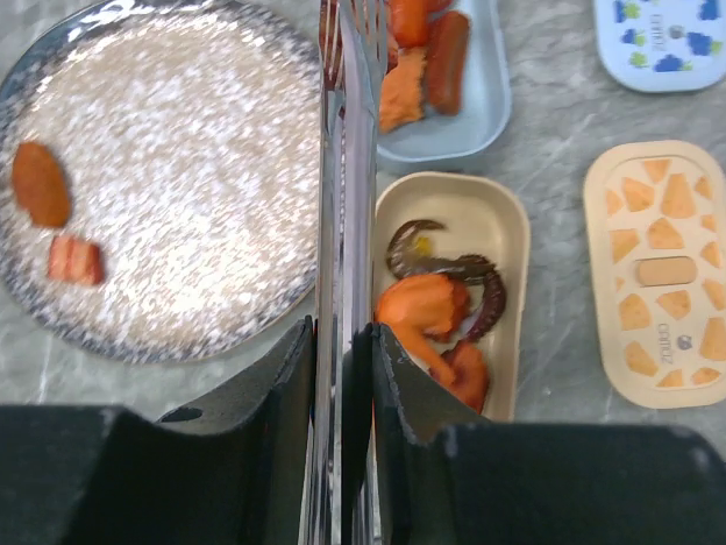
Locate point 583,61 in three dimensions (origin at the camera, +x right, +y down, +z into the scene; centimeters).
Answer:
(16.6, -15.9, 34.2)

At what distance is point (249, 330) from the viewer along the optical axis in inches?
12.21

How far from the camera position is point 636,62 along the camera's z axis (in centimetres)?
33.5

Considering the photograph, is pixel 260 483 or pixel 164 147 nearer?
pixel 260 483

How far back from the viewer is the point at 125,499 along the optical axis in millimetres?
39

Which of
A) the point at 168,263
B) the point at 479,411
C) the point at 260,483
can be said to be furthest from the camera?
the point at 168,263

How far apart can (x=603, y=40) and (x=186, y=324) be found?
0.369m

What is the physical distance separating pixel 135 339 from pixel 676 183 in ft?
1.309

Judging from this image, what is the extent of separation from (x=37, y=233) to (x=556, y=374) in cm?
38.9

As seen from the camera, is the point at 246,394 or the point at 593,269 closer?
the point at 246,394

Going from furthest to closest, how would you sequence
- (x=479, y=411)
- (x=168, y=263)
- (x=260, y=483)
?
1. (x=168, y=263)
2. (x=479, y=411)
3. (x=260, y=483)

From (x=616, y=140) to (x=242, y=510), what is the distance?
14.38 inches

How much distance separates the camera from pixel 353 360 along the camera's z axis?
0.124m

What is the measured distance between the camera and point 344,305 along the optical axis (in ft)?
0.417

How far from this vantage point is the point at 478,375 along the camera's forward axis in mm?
302

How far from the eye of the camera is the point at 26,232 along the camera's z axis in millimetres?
328

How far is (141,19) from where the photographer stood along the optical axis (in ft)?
1.110

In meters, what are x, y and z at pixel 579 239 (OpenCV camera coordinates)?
(0.158, -0.024, 0.330)

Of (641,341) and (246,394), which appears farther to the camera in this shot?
(641,341)

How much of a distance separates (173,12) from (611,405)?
429 millimetres

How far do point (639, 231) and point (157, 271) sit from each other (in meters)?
0.345

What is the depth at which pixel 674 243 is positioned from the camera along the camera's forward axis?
1.046 ft

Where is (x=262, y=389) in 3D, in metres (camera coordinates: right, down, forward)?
(-0.020, 0.023, 0.089)
